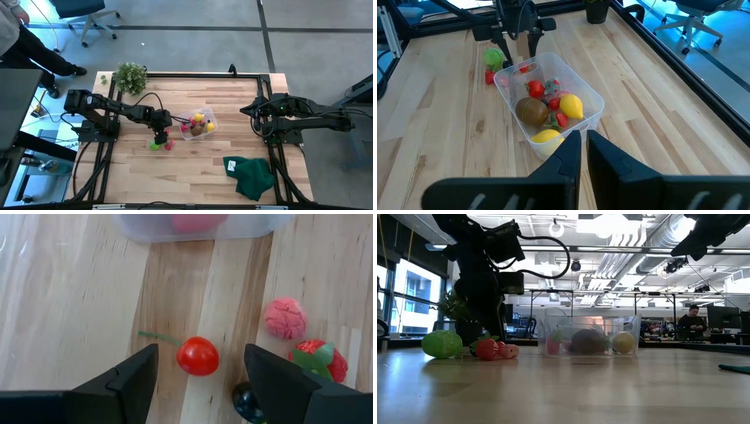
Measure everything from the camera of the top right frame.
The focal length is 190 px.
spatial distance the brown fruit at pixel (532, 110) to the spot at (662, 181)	12.9 inches
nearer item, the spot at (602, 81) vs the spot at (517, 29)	the spot at (517, 29)
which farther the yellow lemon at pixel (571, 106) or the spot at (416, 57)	the spot at (416, 57)
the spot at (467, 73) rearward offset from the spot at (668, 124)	5.1 inches
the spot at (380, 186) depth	12.7 inches
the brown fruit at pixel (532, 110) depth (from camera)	13.9 inches
